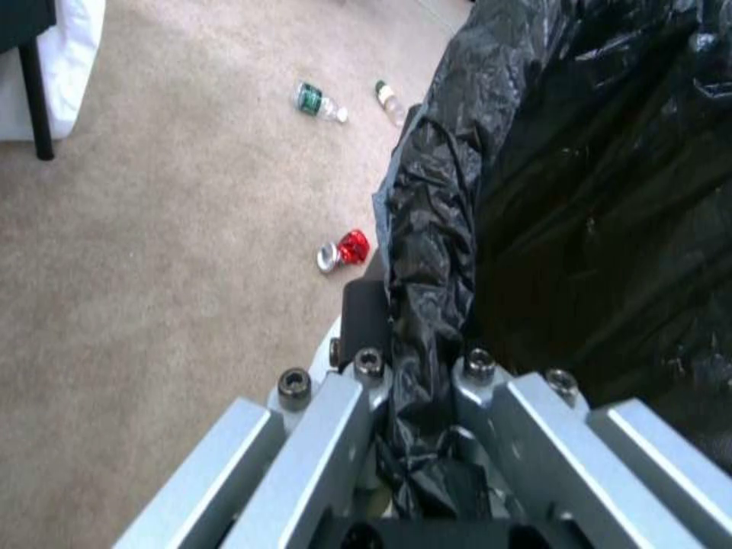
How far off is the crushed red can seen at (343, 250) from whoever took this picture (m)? 0.805 m.
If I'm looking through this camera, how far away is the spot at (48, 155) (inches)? 26.2 in.
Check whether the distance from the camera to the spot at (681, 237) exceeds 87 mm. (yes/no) Yes.
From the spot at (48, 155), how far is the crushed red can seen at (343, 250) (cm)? 56.0 cm.
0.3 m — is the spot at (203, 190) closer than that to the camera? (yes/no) No.
